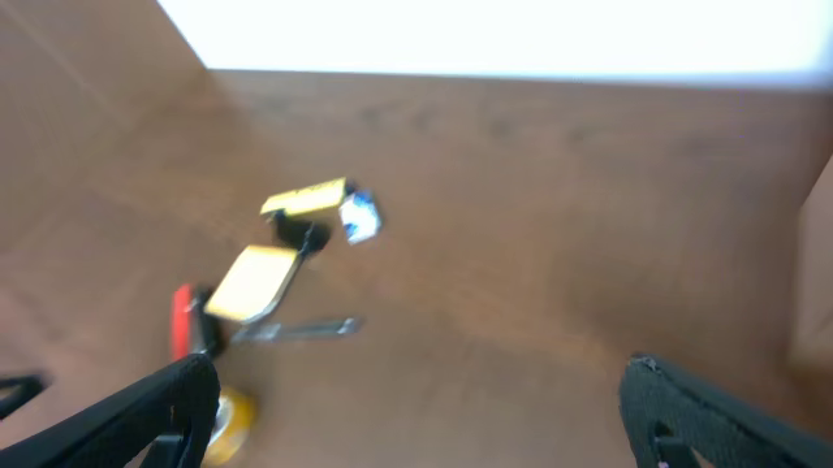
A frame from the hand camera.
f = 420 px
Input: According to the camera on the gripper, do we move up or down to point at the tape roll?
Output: Down
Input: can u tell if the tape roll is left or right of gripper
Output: Left
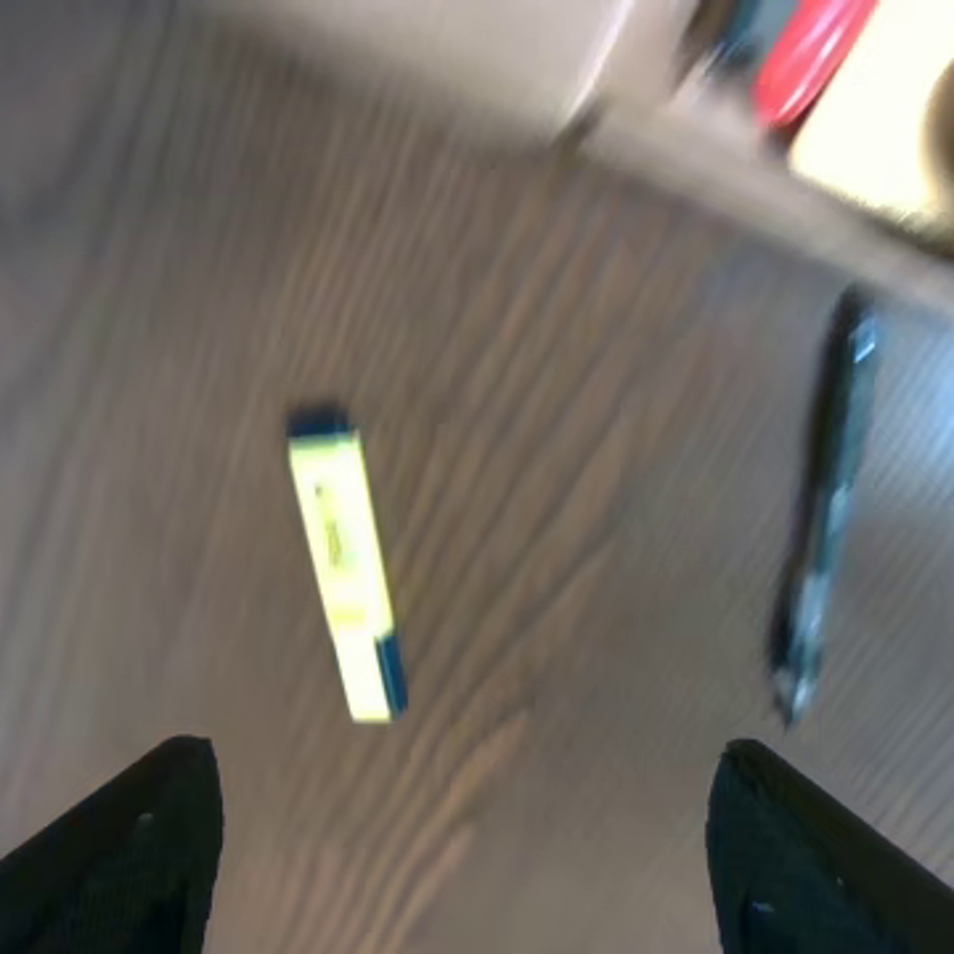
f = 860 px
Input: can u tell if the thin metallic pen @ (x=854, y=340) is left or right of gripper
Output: Right
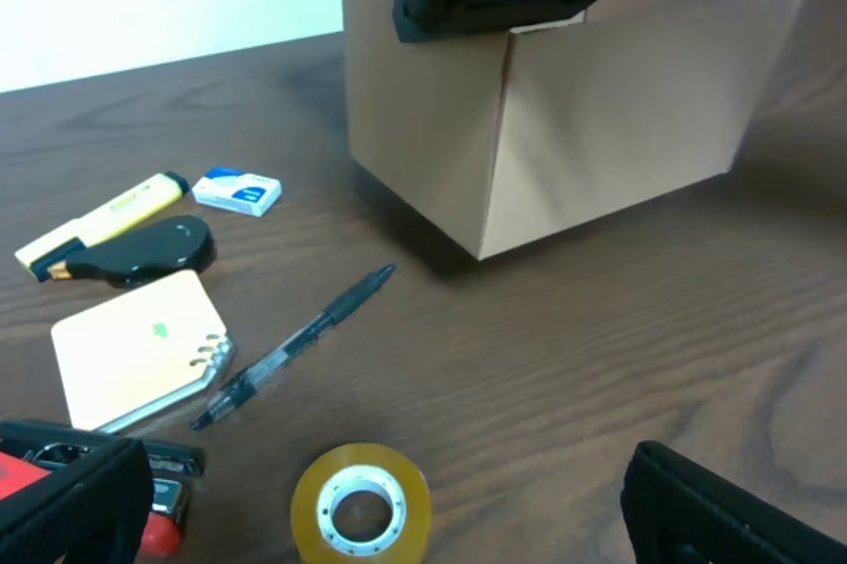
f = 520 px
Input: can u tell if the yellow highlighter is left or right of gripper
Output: Left
